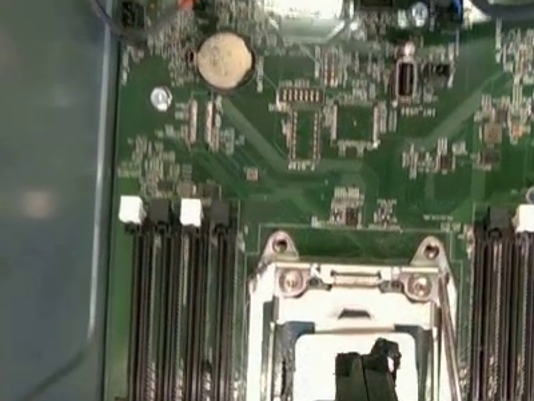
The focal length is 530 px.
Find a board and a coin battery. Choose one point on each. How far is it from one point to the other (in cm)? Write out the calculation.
Board: pixel (346, 149), depth: about 19.8 cm
Coin battery: pixel (226, 60), depth: about 19.2 cm
Offset across the image: about 5.4 cm
Depth offset = 19.8 - 19.2 = 0.6 cm
Total distance = sqrt(offset across the image^2 + depth offset^2) = sqrt(5.4^2 + 0.6^2) = 5.4 cm
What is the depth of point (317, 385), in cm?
18.6
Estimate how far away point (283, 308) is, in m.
0.190
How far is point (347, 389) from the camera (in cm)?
13.2
